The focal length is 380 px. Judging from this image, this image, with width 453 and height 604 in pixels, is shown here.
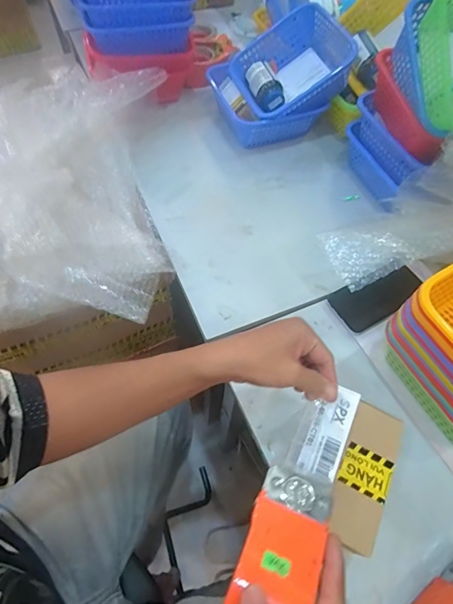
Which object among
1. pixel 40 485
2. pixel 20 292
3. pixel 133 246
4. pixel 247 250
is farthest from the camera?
pixel 247 250

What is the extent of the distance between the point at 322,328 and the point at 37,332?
472 millimetres

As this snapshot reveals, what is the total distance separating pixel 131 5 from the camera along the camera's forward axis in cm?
74.1

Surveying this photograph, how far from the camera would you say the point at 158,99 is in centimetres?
87.5

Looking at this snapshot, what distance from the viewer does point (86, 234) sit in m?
0.624

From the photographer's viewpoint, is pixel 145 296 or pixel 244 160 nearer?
pixel 145 296

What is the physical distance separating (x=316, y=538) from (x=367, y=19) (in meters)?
1.033

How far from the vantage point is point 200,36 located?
0.964 m

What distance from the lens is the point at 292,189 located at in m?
0.799

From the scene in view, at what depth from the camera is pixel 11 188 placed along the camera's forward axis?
574mm

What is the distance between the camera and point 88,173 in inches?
26.74

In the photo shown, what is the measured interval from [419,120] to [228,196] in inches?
14.13

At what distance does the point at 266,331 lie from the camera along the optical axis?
0.386m

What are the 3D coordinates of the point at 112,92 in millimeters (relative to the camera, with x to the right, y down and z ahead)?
(-224, -411, 743)

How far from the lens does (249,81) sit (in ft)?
2.843

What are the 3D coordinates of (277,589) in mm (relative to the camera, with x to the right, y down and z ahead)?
(36, 200, 263)

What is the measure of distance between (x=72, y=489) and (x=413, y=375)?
497 millimetres

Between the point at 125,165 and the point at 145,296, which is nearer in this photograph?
the point at 145,296

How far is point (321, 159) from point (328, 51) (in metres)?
0.273

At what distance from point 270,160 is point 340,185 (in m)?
0.165

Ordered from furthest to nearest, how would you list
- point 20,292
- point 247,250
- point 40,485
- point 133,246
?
1. point 247,250
2. point 133,246
3. point 20,292
4. point 40,485

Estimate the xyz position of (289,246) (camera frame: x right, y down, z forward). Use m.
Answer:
(0.120, -0.105, 0.717)

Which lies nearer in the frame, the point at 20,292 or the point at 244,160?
the point at 20,292
